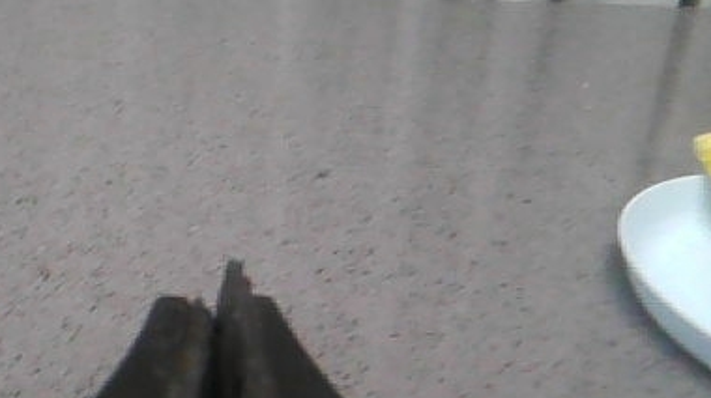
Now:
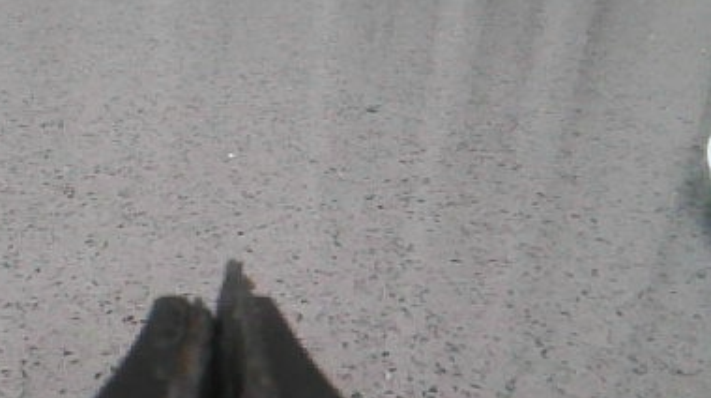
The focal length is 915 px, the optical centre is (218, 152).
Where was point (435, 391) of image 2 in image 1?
out of view
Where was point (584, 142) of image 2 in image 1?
[516, 205]
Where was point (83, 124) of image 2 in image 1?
[56, 198]
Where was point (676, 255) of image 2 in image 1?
[591, 322]
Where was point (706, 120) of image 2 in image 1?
[628, 178]
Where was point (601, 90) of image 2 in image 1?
[535, 146]
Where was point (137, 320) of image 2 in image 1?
out of view
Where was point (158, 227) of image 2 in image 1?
[127, 309]
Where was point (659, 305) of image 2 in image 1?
[572, 375]
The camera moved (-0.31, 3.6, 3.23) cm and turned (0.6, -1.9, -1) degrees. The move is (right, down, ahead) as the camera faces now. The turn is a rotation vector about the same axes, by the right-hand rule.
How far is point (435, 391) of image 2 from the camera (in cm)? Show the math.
Match in image 1: out of view, so can't triangulate
Depth ~ 24.0 cm
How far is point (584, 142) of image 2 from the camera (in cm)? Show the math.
Match in image 1: (516, 205)
Lens distortion: small
Without the rotation = (516, 205) rotated by (-0.6, 1.9, 1) degrees = (549, 221)
Shift in y = 221 - 142 = 79 px
Pixels from centre = 221 - 152 = 69 px
Depth = (focal length * move down - pixels from centre * move ahead) / shift = (915 * 3.6 - 69 * 3.23) / 79 = (3294 - 222.87) / 79 = 3071.13 / 79 = 38.9 cm
